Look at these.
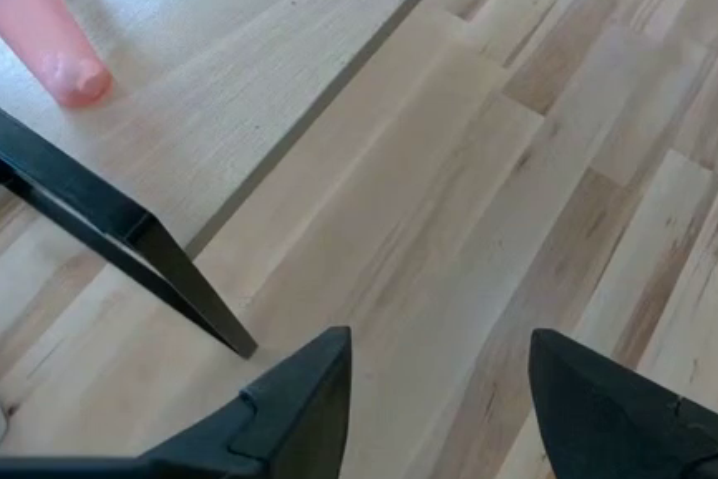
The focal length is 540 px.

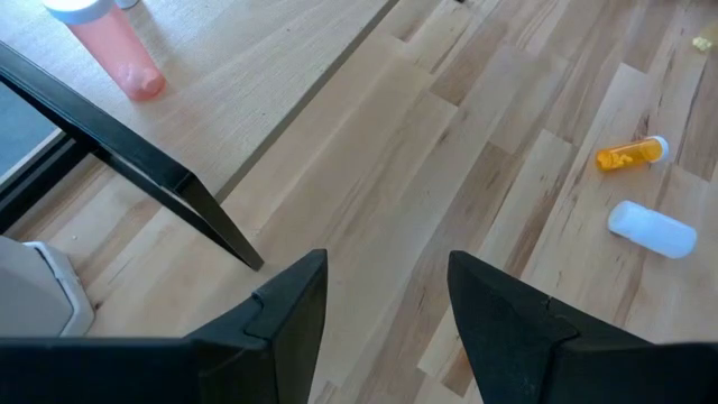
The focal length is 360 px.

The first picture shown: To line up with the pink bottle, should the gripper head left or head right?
left
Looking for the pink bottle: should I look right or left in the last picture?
left
